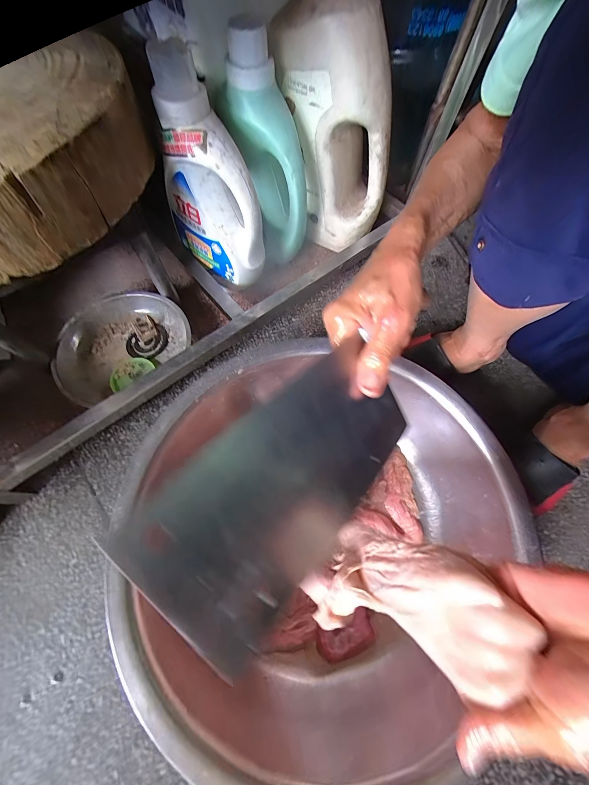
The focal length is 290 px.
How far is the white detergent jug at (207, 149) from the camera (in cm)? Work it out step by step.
Edges: (165, 39), (241, 287)
Physical size ≈ 37.0 cm
Size in the image = sqrt((241 - 165)^2 + (287 - 39)^2) = 259 px
Depth = focal length * physical size / size in the image = 290 * 37.0 / 259 = 41.4 cm
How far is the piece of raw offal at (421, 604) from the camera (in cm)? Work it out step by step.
Edges: (305, 580), (529, 691)
Physical size ≈ 18.7 cm
Size in the image = sqrt((529 - 305)^2 + (691 - 580)^2) = 250 px
Depth = focal length * physical size / size in the image = 290 * 18.7 / 250 = 21.7 cm
